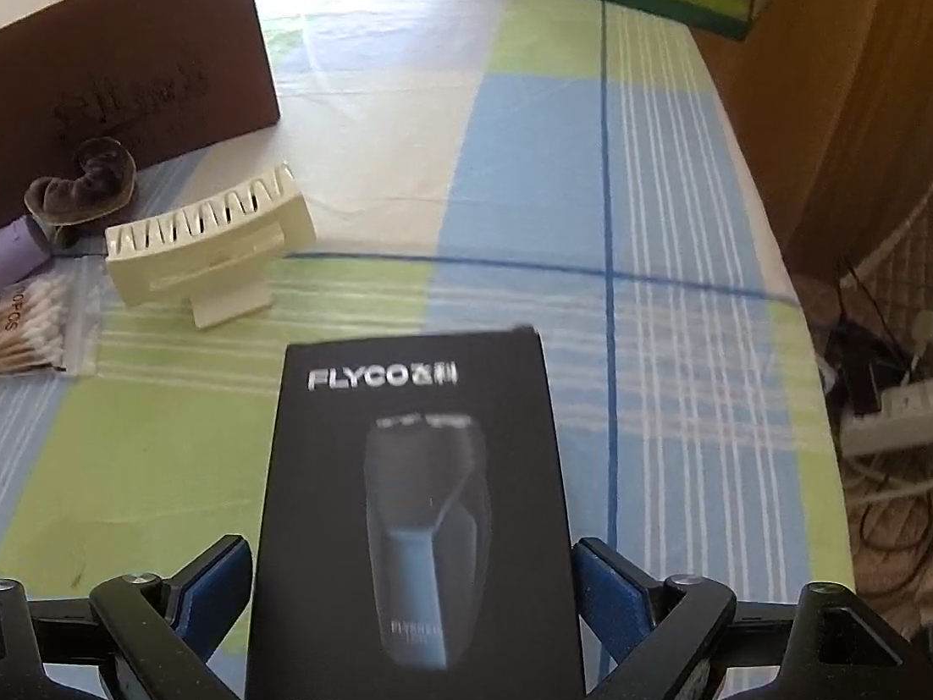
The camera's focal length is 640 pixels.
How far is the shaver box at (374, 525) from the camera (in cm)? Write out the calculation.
True size ≈ 5.8 cm
Edge pixels: (262, 526), (567, 525)
Size in pixels = sqrt((567 - 262)^2 + (526 - 525)^2) = 305 px
Depth = focal length * true size / size in pixels = 640 * 5.8 / 305 = 12.2 cm
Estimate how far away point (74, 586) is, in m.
0.197
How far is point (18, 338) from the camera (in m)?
0.246
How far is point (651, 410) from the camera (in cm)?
22.2
